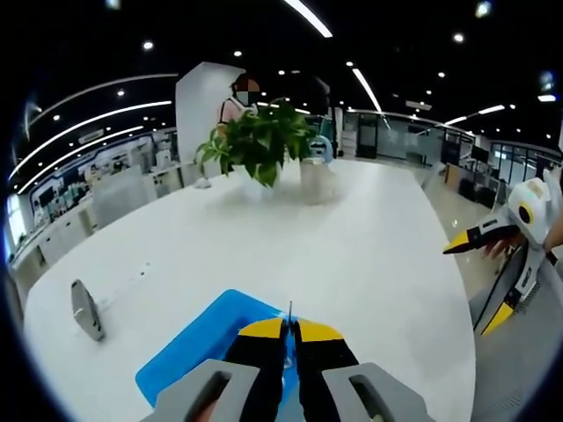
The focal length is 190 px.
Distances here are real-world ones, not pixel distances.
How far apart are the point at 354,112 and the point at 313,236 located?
19.101ft

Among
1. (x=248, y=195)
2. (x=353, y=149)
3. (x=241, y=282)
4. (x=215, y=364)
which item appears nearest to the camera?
(x=215, y=364)

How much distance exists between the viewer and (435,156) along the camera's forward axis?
4134 millimetres

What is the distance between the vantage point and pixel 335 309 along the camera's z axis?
0.776ft

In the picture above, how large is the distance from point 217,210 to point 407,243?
0.549 metres

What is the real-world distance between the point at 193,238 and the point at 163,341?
28.3 centimetres

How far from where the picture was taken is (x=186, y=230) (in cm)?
45.4

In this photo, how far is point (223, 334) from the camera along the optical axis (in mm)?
191

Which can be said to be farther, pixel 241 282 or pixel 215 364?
pixel 241 282

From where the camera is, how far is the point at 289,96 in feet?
12.840

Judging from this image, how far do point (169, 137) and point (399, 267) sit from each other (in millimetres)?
4761

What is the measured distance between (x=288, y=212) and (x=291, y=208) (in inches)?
0.95

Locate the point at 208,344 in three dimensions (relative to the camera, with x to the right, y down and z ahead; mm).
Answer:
(-98, 137, 172)

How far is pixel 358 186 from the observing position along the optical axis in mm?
753

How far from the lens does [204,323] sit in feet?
0.561

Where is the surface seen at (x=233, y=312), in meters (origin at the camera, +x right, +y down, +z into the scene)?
(-0.071, 0.104, 0.205)

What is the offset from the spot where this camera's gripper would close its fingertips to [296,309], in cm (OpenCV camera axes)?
(0.5, 5.5, 12.7)

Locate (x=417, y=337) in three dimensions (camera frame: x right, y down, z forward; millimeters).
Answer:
(168, 145, 172)

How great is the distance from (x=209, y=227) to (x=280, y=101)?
0.448 metres

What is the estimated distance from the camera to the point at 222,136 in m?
0.518

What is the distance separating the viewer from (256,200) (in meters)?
0.631

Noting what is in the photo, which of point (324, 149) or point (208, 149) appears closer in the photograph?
point (208, 149)

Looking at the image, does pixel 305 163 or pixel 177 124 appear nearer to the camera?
pixel 305 163

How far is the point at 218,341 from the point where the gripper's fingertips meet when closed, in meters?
0.140

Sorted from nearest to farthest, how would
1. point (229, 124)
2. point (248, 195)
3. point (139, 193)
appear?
1. point (229, 124)
2. point (248, 195)
3. point (139, 193)

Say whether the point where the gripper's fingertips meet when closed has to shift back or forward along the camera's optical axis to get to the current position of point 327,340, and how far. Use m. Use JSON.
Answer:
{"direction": "back", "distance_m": 0.039}

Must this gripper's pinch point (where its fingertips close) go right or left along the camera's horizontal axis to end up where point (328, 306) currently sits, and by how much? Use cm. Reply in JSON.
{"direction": "right", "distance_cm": 5.0}
